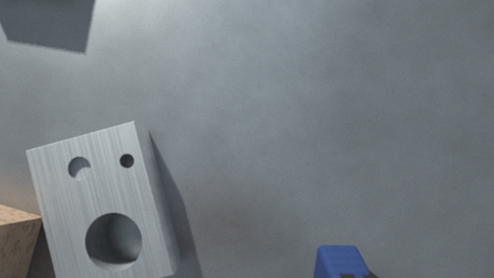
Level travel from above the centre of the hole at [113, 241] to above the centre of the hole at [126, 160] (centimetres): 4.5 centimetres
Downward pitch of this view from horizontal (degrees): 84°
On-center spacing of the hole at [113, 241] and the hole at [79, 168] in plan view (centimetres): 4.5 centimetres
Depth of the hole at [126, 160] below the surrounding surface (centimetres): 1.4 centimetres
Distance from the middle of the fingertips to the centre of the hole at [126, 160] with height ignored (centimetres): 4.7 centimetres
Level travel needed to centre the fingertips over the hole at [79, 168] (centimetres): 6.7 centimetres
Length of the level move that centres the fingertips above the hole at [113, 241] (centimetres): 4.3 centimetres
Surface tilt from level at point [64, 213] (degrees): 0°
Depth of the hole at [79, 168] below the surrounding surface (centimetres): 0.5 centimetres
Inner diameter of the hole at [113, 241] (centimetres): 3.2 centimetres
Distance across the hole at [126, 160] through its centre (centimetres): 0.8 centimetres
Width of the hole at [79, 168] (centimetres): 1.3 centimetres
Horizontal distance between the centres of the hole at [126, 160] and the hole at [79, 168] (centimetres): 2.7 centimetres
